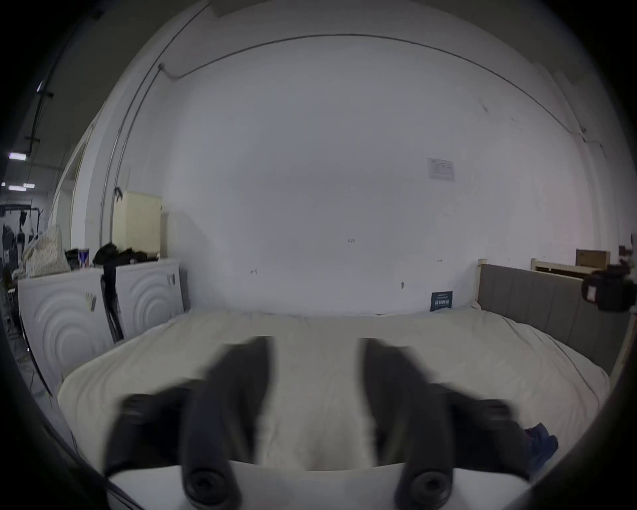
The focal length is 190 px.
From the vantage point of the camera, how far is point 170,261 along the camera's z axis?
3.530 ft

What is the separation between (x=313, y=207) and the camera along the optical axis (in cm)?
116.9

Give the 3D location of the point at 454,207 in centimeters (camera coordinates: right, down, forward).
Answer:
(94.1, -34.1, 106.7)

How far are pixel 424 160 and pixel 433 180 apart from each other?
15.0 centimetres

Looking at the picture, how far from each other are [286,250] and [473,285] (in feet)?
4.466

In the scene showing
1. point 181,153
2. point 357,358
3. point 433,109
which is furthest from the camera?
point 181,153

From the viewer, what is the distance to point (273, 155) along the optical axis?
3.851 ft

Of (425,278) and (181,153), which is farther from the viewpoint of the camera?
(181,153)

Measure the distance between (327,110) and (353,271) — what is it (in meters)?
1.165

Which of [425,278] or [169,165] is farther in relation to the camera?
[169,165]

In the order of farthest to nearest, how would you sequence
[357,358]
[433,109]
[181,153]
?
[181,153] → [433,109] → [357,358]

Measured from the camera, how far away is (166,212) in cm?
131.1

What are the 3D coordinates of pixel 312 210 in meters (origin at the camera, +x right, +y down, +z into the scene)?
(-0.039, -0.291, 1.170)

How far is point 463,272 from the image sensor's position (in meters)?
1.082

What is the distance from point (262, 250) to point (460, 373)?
1.231 metres

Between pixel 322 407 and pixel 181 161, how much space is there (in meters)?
1.973

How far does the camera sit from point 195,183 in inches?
49.54

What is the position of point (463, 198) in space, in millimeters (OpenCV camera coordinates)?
(1032, -415, 1053)

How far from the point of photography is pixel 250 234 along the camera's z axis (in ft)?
4.014

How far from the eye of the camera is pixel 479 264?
1.007 meters

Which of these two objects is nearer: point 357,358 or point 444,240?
point 357,358

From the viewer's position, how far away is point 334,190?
1.150 meters

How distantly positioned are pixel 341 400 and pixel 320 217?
986mm
